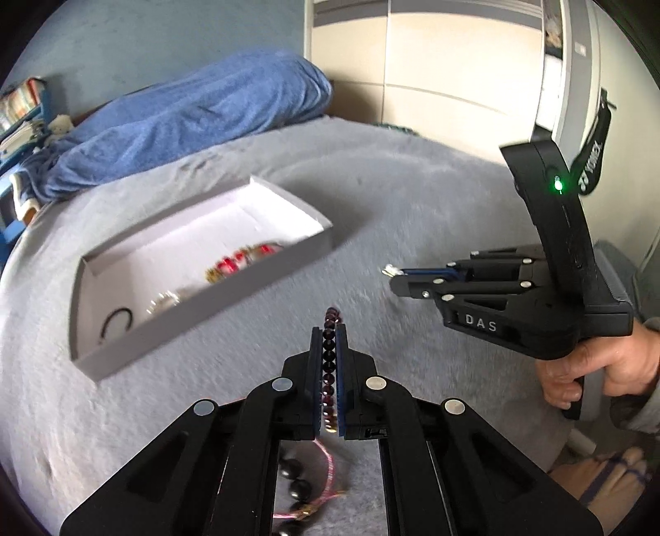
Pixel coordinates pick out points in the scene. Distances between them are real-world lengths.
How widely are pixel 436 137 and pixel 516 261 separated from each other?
1.335 meters

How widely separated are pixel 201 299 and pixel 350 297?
0.131 metres

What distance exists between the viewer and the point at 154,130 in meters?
0.630

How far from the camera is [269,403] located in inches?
2.56

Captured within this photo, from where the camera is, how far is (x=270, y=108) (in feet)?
2.606

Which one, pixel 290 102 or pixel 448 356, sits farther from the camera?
pixel 290 102

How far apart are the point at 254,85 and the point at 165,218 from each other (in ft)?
2.716

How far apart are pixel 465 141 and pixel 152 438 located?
1468 mm

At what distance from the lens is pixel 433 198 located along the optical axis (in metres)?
0.392

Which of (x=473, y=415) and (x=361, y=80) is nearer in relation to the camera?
(x=473, y=415)

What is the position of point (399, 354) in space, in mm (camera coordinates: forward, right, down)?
(185, 54, 63)

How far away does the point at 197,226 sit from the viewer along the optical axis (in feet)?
1.047

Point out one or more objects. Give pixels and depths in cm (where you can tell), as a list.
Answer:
- black ring (118, 320)
- white open box (198, 313): 19.6 cm
- dark red bead bracelet (329, 363)

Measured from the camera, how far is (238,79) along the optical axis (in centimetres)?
76.6

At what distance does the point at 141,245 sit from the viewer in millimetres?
283

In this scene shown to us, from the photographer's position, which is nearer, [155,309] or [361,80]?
[155,309]

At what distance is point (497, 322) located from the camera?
0.351 feet

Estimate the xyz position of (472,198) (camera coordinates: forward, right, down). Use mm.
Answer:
(400, 260, -136)
